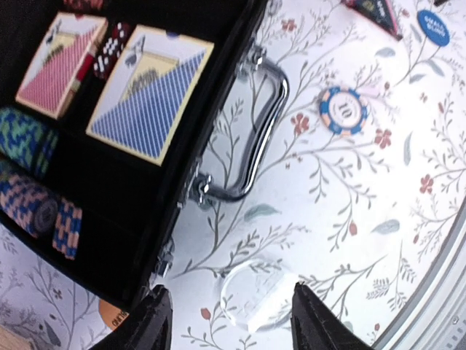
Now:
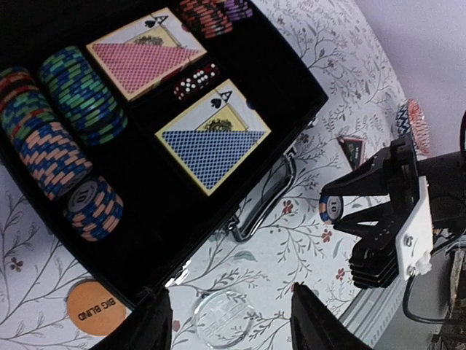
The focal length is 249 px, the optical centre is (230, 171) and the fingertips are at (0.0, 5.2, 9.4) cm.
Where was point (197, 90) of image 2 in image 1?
[113, 60]
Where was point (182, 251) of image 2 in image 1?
[140, 244]
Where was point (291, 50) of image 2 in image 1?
out of view
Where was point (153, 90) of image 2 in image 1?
[78, 91]
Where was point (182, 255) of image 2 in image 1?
[142, 248]
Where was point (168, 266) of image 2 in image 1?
[134, 264]
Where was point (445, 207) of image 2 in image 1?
out of view
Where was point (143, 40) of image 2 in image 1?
[49, 59]
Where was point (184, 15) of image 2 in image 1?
[74, 5]
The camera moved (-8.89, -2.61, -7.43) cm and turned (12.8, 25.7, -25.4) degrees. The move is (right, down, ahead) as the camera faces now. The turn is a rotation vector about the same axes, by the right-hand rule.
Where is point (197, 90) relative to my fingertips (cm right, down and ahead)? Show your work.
In image 1: (113, 60)
Lens distortion: large, but it mostly cancels out here
Corrected for the turn = (113, 60) rotated by (-12.8, -25.7, 25.4) degrees = (28, 24)
Disparity in x = 28 - 197 = -169 px
Pixels from centre = 28 - 230 = -202 px
Depth = (focal length × move right - pixels from centre × move ahead) / disparity = (249 × (-8.89) - (-202) × (-7.43)) / (-169) = (-2213.61 - 1500.86) / (-169) = -3714.47 / (-169) = 22.0 cm
Right of the camera ≈ -3.1 cm
Down from the camera ≈ -7.5 cm
Offset = (right, down, depth) - fingertips = (-3.1, -7.5, 22.0) - (0.0, 5.2, 9.4) = (-3.1, -12.7, 12.6) cm
Is that point where the fingertips would close? no
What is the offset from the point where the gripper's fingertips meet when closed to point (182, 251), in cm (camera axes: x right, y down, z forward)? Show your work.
In image 1: (140, 244)
Lens distortion: small
Corrected for the turn = (140, 244) rotated by (-12.8, -25.7, 25.4) degrees = (-97, 248)
Disparity in x = -97 - 182 = -279 px
Pixels from centre = -97 - 230 = -327 px
Depth = (focal length × move right - pixels from centre × move ahead) / disparity = (249 × (-8.89) - (-327) × (-7.43)) / (-279) = (-2213.61 - 2429.61) / (-279) = -4643.22 / (-279) = 16.6 cm
Right of the camera ≈ -3.4 cm
Down from the camera ≈ 5.6 cm
Offset = (right, down, depth) - fingertips = (-3.4, 5.6, 16.6) - (0.0, 5.2, 9.4) = (-3.4, 0.4, 7.2) cm
Is that point where the fingertips would close? no
